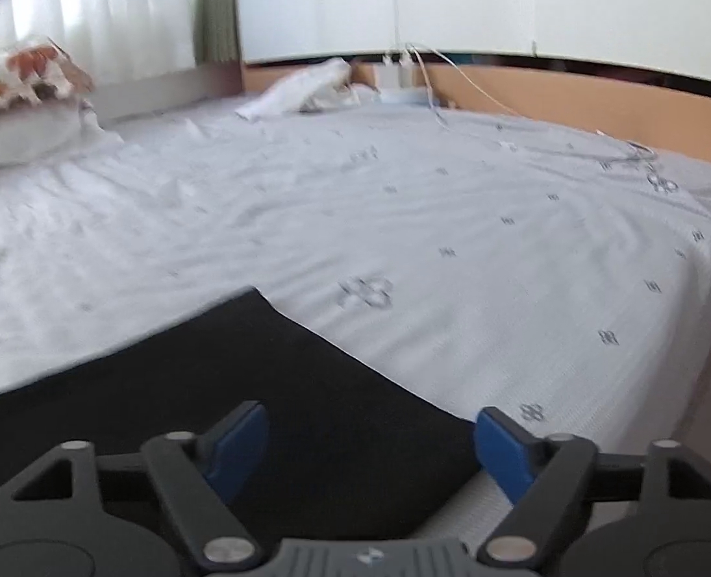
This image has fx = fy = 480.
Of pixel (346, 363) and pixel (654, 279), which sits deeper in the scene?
pixel (654, 279)
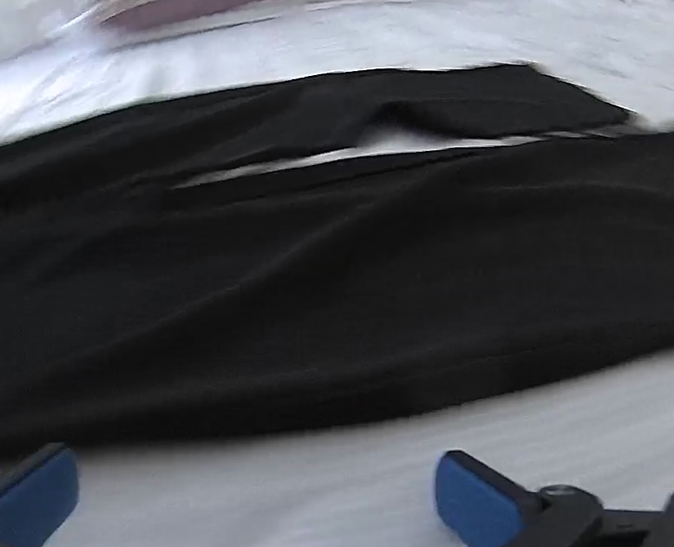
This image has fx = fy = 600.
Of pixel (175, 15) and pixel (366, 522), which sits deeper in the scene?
pixel (175, 15)
